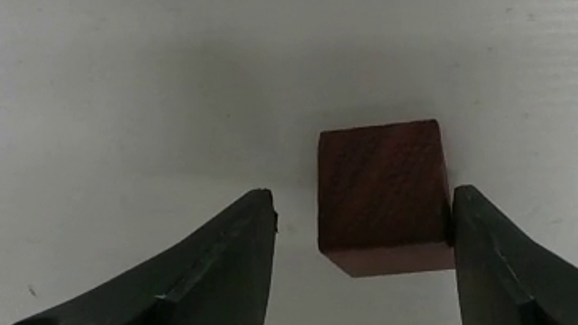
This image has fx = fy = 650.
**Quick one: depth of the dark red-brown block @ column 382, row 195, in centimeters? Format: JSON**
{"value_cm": 14.5}

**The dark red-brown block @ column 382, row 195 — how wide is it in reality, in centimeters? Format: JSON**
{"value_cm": 3.0}

